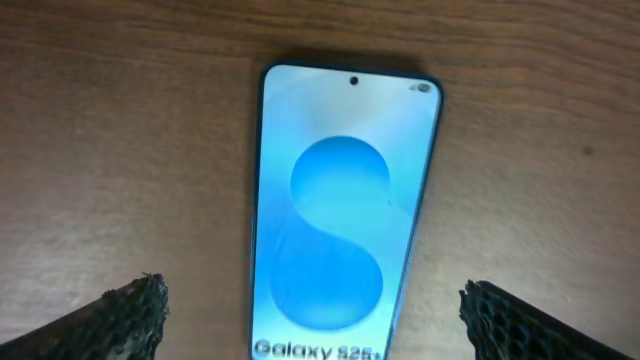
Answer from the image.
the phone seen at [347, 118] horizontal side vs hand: right
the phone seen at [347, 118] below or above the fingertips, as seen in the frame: above
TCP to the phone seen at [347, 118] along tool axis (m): 0.062
